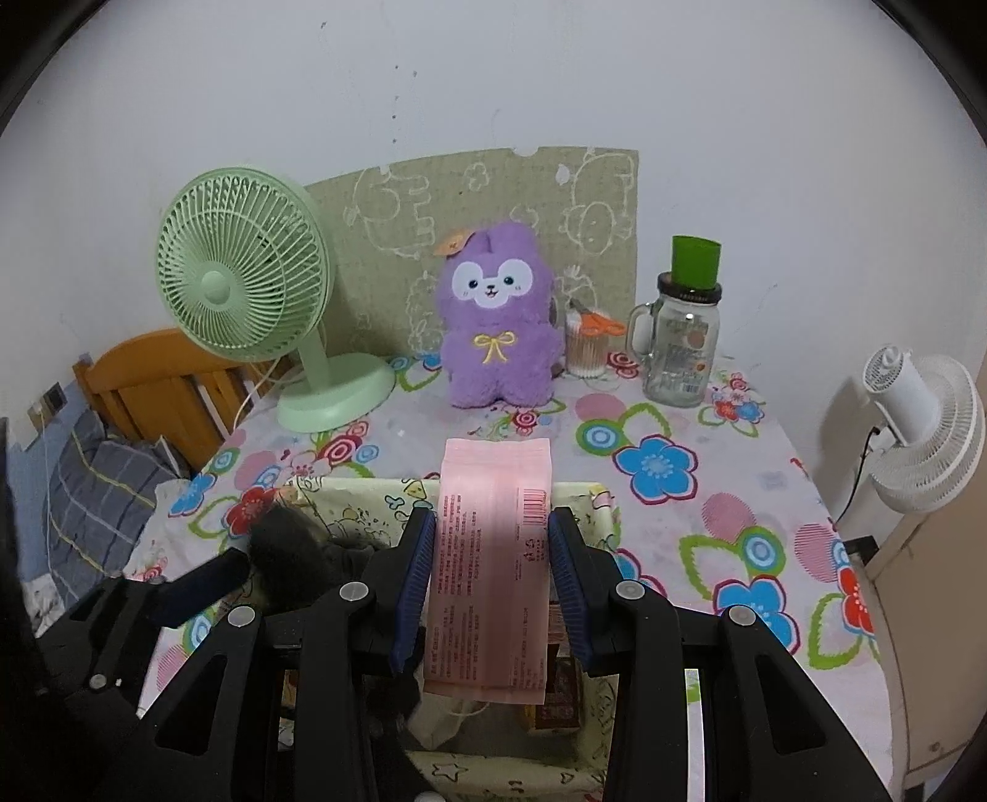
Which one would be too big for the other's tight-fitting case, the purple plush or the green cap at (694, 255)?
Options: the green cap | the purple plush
the purple plush
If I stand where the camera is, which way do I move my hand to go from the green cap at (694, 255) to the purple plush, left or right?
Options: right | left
left
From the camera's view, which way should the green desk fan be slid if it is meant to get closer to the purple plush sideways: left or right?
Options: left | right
right
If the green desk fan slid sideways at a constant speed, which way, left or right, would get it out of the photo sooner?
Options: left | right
left
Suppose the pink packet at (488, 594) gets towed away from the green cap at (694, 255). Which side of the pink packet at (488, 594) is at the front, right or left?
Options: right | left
left
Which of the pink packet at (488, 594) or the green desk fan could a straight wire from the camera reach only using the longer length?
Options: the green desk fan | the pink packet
the green desk fan
